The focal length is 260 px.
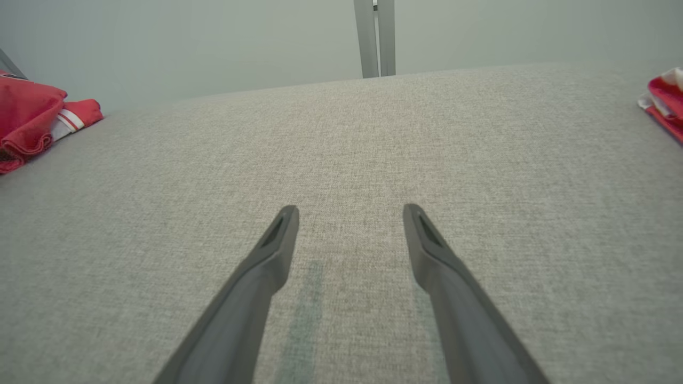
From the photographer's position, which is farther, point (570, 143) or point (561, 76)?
point (561, 76)

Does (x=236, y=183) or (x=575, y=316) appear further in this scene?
(x=236, y=183)

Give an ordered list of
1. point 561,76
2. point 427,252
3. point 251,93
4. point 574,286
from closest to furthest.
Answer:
point 427,252 → point 574,286 → point 561,76 → point 251,93

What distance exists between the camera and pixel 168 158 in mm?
223

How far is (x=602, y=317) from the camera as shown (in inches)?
3.67

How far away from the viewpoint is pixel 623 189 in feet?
0.428

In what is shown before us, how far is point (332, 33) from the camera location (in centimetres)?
54.4

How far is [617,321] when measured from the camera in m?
0.091

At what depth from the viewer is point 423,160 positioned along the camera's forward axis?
168 mm

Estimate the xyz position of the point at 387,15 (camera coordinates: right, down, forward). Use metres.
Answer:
(0.091, -0.345, 0.510)

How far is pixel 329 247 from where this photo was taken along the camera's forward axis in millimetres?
133

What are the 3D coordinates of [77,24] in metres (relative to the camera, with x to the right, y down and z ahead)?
(-0.631, -0.401, 0.589)

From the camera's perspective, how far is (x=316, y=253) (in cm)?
13.1

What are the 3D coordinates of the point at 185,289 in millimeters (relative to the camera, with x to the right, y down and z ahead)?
(-77, 49, 129)

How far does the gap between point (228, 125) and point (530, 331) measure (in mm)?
266

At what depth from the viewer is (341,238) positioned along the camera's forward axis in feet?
0.442

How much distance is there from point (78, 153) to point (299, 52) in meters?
0.449

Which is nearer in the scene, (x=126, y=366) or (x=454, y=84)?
(x=126, y=366)

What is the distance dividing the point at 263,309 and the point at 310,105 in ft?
0.725

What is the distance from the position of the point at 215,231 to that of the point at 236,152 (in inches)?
3.15

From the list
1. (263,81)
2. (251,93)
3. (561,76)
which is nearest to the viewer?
(561,76)

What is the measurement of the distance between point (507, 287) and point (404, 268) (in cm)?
4.1

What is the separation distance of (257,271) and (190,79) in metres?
0.748
